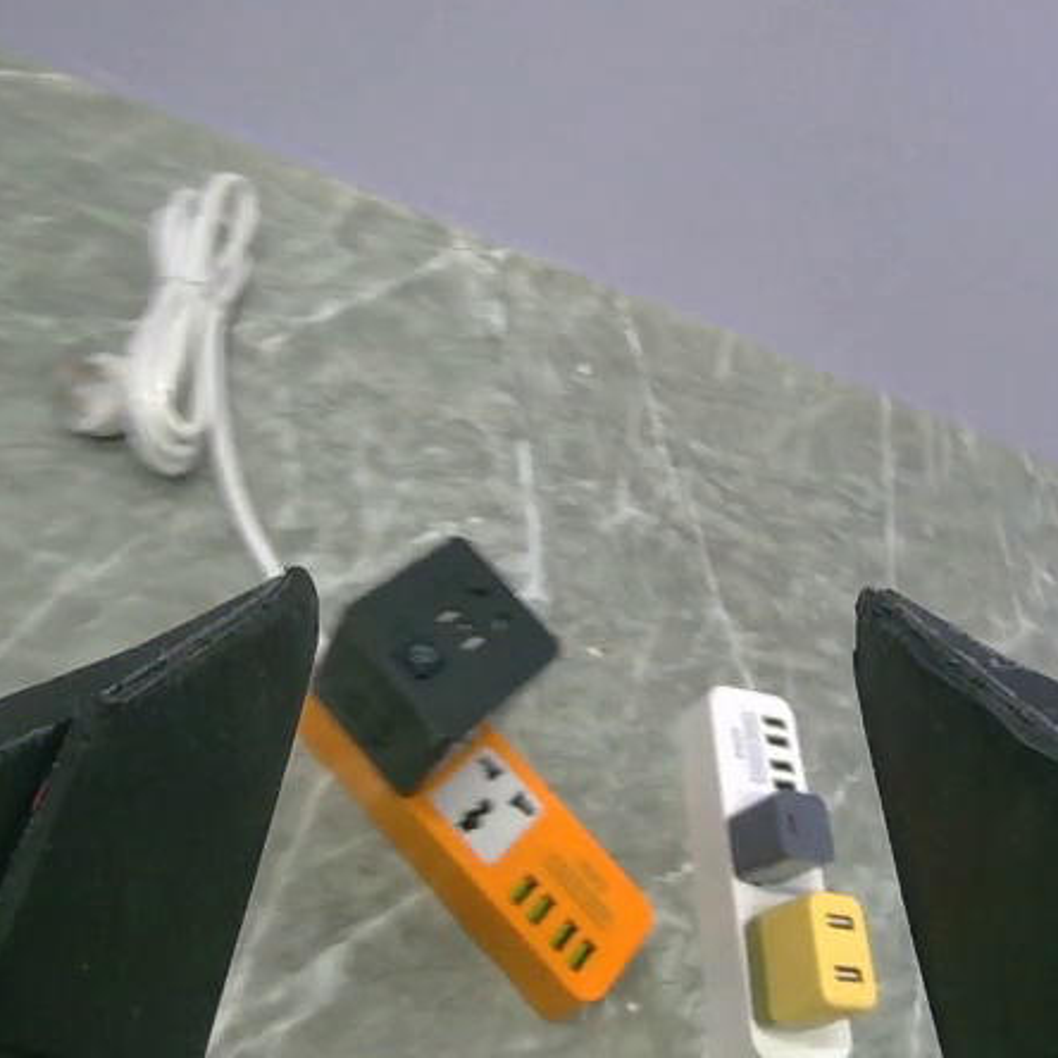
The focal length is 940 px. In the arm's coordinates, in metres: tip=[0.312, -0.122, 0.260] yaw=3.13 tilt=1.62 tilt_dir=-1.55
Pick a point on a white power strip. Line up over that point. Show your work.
White power strip: at (727, 754)
Going straight down, the gripper lands at: (238, 979)
Error right in the picture ≈ 0.179 m
Error up in the picture ≈ 0.113 m
Picture right, in the arm's axes = (cos(yaw), sin(yaw)) = (cos(3.13), sin(3.13)) = (-1.000, 0.012)
Picture up, in the arm's axes = (-sin(yaw), cos(yaw)) = (-0.012, -1.000)
Move = error right × picture right + error up × picture up = 0.179 × (-1.000, 0.012) + 0.113 × (-0.012, -1.000) = (-0.180, -0.111) m
New position = tip + move = (0.312, -0.122) + (-0.180, -0.111) = (0.132, -0.233) m
Distance to move = √((-0.180)² + (-0.111)²) = 0.211 m
Lined up to begin with (within 0.02 m)? 0.211 ≥ 0.02, so no
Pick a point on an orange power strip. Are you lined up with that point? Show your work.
Orange power strip: at (489, 837)
Going straight down, the gripper lands at: (238, 979)
Error right in the picture ≈ 0.070 m
Error up in the picture ≈ 0.052 m
Picture right, in the arm's axes = (cos(yaw), sin(yaw)) = (cos(3.13), sin(3.13)) = (-1.000, 0.012)
Picture up, in the arm's axes = (-sin(yaw), cos(yaw)) = (-0.012, -1.000)
Move = error right × picture right + error up × picture up = 0.070 × (-1.000, 0.012) + 0.052 × (-0.012, -1.000) = (-0.071, -0.051) m
New position = tip + move = (0.312, -0.122) + (-0.071, -0.051) = (0.241, -0.173) m
Distance to move = √((-0.071)² + (-0.051)²) = 0.087 m
Lined up (within 0.02 m)? 0.087 ≥ 0.02, so no
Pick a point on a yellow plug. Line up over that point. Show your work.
Yellow plug: at (811, 961)
Going straight down, the gripper lands at: (238, 979)
Error right in the picture ≈ 0.183 m
Error up in the picture ≈ 0.016 m
Picture right, in the arm's axes = (cos(yaw), sin(yaw)) = (cos(3.13), sin(3.13)) = (-1.000, 0.012)
Picture up, in the arm's axes = (-sin(yaw), cos(yaw)) = (-0.012, -1.000)
Move = error right × picture right + error up × picture up = 0.183 × (-1.000, 0.012) + 0.016 × (-0.012, -1.000) = (-0.183, -0.014) m
New position = tip + move = (0.312, -0.122) + (-0.183, -0.014) = (0.129, -0.136) m
Distance to move = √((-0.183)² + (-0.014)²) = 0.184 m
Lined up to begin with (within 0.02 m)? 0.184 ≥ 0.02, so no
